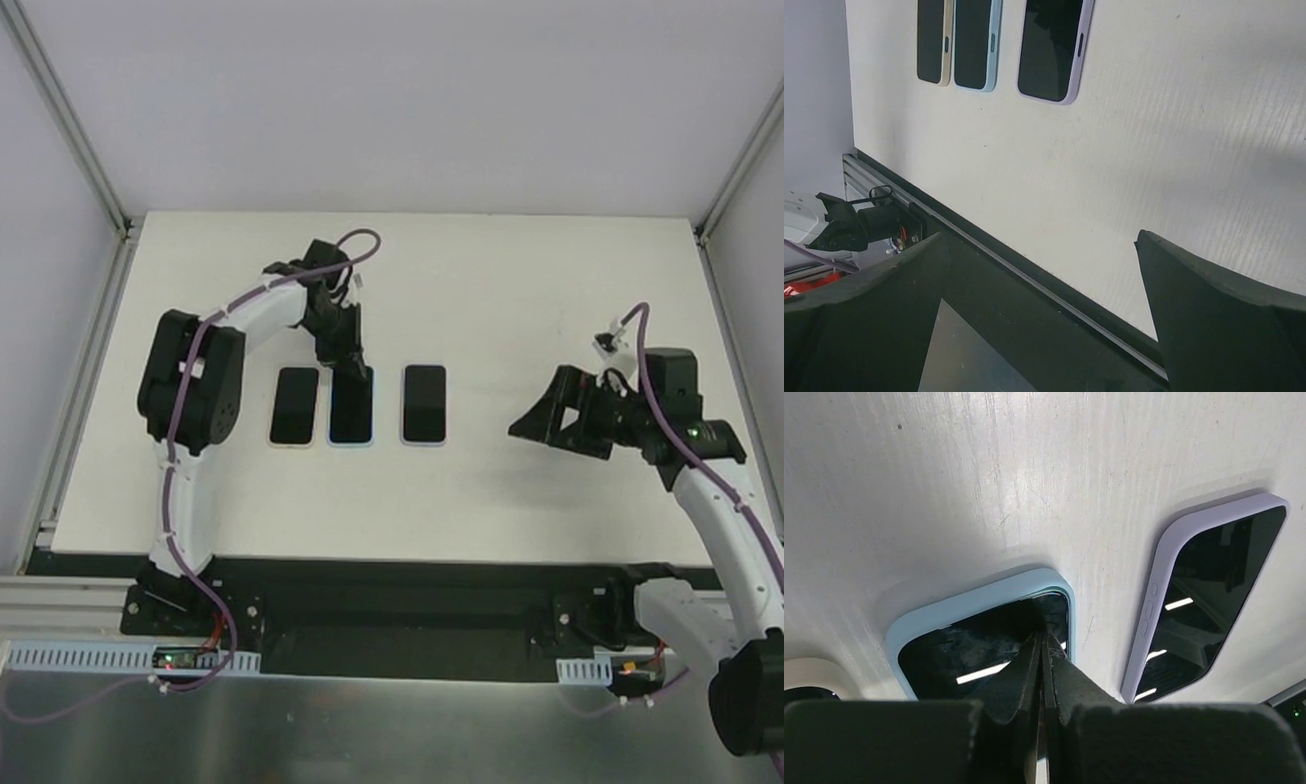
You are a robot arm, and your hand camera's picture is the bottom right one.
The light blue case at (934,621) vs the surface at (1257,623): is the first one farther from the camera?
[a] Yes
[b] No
b

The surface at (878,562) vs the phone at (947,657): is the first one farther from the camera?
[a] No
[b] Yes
a

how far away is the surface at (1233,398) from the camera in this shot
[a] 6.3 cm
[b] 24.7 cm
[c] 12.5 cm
c

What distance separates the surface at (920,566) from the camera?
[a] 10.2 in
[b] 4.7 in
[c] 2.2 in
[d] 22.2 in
b

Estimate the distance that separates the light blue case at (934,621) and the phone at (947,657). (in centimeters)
2.0 cm.

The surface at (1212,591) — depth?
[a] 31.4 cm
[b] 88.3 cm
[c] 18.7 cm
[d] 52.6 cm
c

